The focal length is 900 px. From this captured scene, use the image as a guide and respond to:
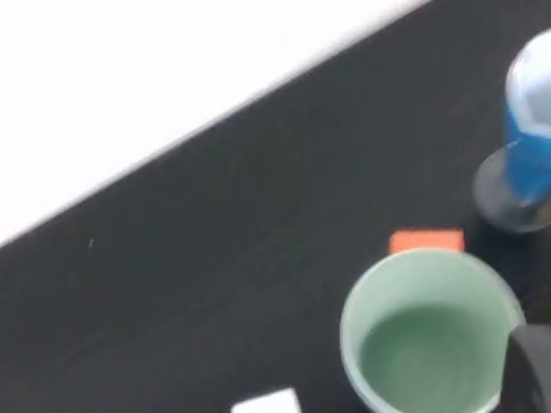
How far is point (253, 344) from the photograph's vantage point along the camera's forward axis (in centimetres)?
53.4

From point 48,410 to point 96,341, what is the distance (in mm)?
48

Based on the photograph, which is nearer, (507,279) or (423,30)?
(507,279)

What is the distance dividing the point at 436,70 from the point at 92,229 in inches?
9.79

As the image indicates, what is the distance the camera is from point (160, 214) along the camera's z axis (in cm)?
57.2

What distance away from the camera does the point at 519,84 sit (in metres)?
0.444

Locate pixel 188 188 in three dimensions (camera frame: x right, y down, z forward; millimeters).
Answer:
(-56, -12, 578)

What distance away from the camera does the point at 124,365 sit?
0.536 meters

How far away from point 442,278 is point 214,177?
0.187m

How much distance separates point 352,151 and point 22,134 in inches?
8.17

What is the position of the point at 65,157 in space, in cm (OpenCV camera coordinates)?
(-12.7, -3.0, 54.0)

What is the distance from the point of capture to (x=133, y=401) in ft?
1.728

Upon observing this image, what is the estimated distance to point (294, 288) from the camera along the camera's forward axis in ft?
1.790

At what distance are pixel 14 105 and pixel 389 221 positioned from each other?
0.234 m

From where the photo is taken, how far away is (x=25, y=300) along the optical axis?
0.557m

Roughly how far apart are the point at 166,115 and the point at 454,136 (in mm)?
184

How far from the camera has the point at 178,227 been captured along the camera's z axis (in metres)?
0.568

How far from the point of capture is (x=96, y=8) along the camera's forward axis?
0.444m

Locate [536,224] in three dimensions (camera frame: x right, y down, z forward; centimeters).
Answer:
(15.4, 1.1, 54.4)

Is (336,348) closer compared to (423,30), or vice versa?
(336,348)
